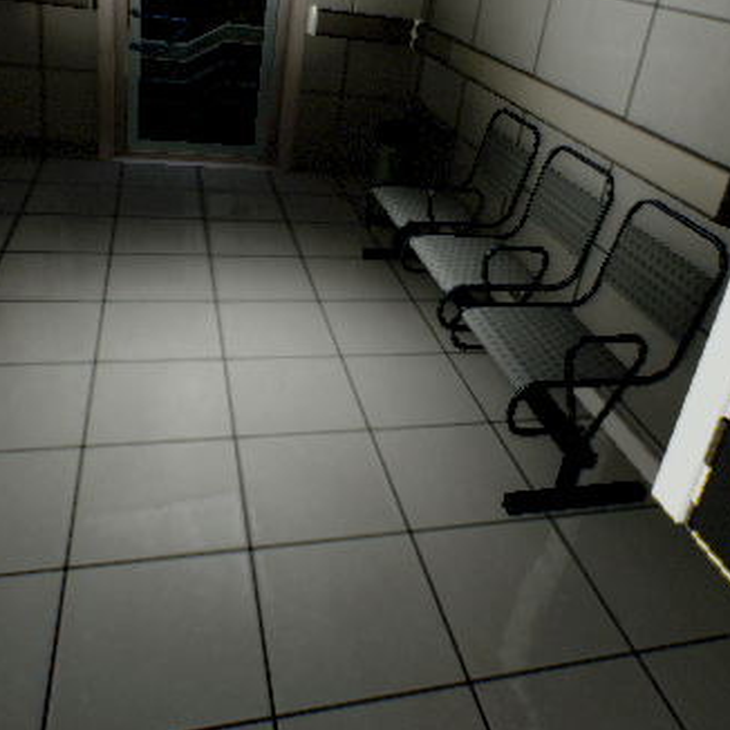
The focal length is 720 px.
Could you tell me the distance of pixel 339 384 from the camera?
301 centimetres

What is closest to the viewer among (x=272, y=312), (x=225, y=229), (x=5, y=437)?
(x=5, y=437)

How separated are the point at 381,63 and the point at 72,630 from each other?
4.17 m

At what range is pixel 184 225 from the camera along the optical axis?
13.5 feet

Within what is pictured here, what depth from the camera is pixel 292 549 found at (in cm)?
228

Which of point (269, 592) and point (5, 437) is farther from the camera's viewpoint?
point (5, 437)

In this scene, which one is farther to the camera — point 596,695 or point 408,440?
point 408,440

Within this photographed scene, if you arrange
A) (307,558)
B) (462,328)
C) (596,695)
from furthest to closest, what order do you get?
(462,328), (307,558), (596,695)

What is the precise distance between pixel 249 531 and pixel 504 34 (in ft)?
9.34

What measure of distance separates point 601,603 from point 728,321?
0.95 metres

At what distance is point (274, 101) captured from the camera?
5.00 metres

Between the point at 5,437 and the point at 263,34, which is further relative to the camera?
the point at 263,34

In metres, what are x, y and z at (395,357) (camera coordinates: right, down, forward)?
(0.14, -0.06, 3.24)

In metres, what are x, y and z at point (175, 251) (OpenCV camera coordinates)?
(-1.01, -0.63, 3.81)

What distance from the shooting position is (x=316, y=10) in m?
4.54

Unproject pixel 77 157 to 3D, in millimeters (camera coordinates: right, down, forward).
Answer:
(-1964, -1436, 4769)

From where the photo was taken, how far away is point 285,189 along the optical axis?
485cm

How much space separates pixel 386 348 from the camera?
10.8ft

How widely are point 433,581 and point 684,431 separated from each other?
1016 mm

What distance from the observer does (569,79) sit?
10.1 ft

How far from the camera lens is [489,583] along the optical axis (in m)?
2.28

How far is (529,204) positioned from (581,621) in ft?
6.09

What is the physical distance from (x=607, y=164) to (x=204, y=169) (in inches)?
121
